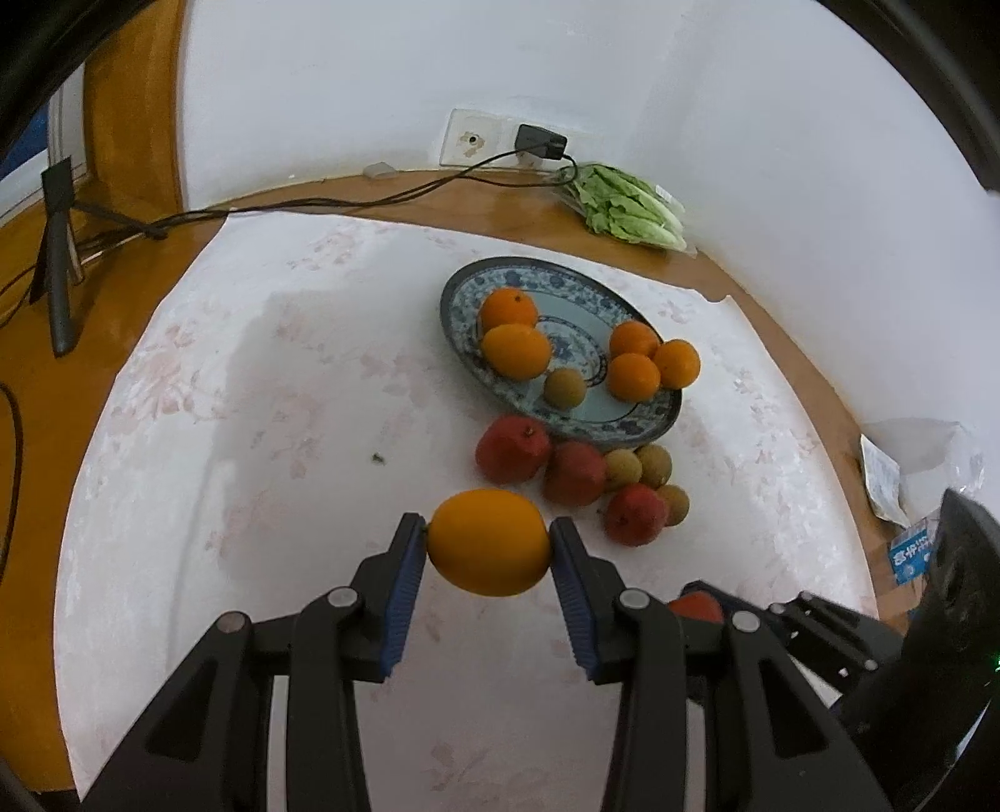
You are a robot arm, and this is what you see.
width of the small yellow fruit at pixel [487, 539]? Round it.
About 4 cm across.
How far away from the viewer does the blue-patterned plate sit? Round it.
Estimated at 29 cm.
